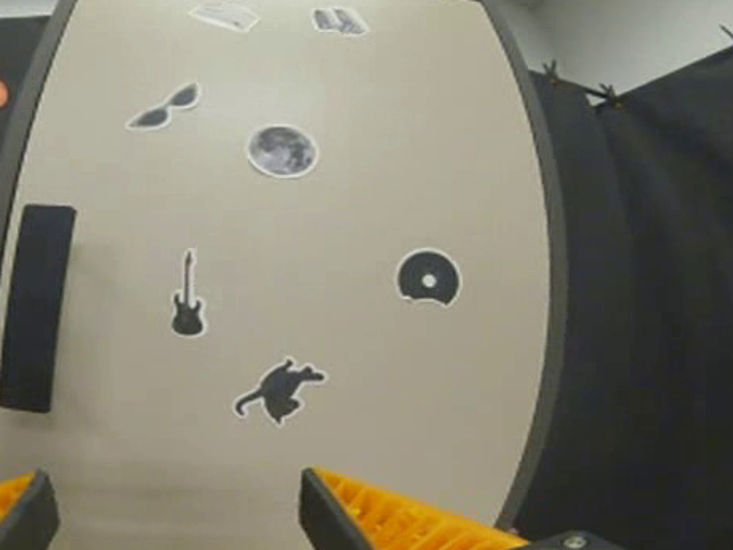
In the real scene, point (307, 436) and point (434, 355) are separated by 3.8 inches, point to point.
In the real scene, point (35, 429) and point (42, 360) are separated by 1.9 inches, point to point.
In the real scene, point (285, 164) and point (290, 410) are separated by 6.7 inches, point to point.
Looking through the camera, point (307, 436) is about 11.0 inches away.
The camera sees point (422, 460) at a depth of 11.7 inches.
